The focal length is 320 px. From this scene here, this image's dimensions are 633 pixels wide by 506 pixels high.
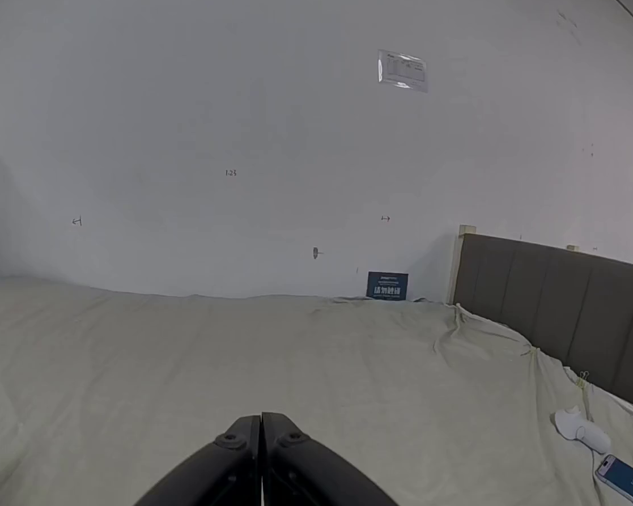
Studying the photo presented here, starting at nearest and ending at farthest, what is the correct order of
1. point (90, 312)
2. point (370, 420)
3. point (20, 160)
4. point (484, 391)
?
point (370, 420) → point (484, 391) → point (90, 312) → point (20, 160)

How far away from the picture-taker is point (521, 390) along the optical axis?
55.7 centimetres

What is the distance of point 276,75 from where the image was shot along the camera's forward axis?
112.2 centimetres

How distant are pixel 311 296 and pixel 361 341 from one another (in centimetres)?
43.6

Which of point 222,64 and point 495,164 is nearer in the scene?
point 222,64

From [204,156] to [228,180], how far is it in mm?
131

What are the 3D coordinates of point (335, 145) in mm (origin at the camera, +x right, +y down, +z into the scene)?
(78, -410, 1195)

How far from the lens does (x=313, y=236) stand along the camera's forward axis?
1223 millimetres

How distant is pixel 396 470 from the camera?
1.191 feet

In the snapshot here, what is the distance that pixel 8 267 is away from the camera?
100.2cm

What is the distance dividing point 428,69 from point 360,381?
1271 mm

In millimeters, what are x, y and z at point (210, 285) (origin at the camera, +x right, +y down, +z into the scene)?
(-402, 121, 1176)

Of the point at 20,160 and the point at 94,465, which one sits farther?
the point at 20,160

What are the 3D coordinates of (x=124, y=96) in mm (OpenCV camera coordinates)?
(-728, -639, 1025)

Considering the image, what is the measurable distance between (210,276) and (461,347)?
89.4 centimetres

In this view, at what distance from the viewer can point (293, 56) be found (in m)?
1.121

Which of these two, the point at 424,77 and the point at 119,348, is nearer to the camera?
the point at 119,348

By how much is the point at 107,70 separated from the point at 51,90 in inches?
11.20

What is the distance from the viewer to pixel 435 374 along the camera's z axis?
64.0 centimetres

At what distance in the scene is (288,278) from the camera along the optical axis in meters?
1.225

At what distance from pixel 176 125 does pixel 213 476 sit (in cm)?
125.6

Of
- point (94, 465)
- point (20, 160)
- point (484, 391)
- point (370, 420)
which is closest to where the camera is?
point (94, 465)

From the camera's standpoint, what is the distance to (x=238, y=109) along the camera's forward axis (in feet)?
3.658
